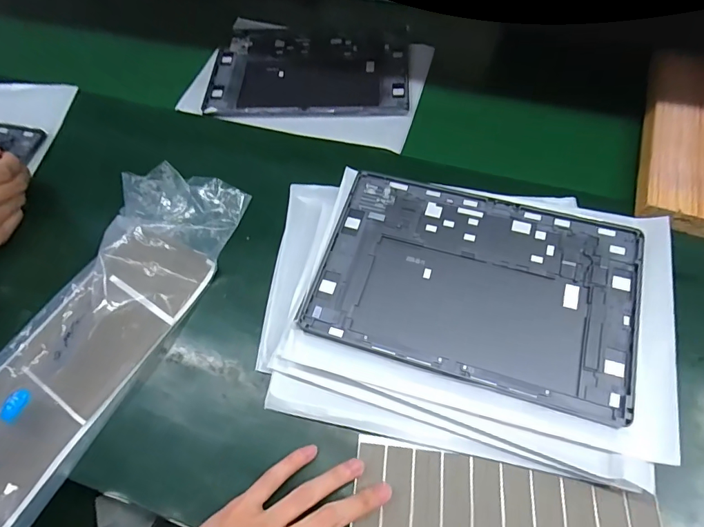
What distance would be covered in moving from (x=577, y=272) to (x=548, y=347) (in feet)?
0.234

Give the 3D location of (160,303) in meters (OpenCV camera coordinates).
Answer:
(-0.174, 0.037, 0.395)

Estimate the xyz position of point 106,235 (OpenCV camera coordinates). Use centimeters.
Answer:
(-22.7, -2.6, 40.2)

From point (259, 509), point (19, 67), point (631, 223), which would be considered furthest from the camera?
point (19, 67)

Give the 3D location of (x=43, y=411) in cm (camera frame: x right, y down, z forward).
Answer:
(-25.0, 12.0, 35.2)

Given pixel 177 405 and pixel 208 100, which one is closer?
pixel 177 405

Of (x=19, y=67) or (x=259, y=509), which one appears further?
(x=19, y=67)

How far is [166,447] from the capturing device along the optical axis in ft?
1.185

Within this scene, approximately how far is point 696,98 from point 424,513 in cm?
54.9

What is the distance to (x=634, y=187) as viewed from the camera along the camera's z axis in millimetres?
443

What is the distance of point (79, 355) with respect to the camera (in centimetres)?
36.3

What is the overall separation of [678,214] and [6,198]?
2.107 feet

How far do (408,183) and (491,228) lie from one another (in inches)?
3.47

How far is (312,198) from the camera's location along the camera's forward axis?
0.449 meters

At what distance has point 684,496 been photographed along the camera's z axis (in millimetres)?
316

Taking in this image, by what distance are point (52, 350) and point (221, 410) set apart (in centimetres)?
15.4

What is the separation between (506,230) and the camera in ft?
1.277

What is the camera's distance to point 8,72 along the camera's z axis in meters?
1.290

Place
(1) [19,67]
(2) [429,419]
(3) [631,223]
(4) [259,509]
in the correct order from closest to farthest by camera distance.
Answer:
1. (4) [259,509]
2. (2) [429,419]
3. (3) [631,223]
4. (1) [19,67]

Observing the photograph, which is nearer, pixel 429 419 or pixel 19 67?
pixel 429 419

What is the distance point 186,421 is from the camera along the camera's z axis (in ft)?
1.212

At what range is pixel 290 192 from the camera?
0.457 meters

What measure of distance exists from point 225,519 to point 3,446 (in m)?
0.192
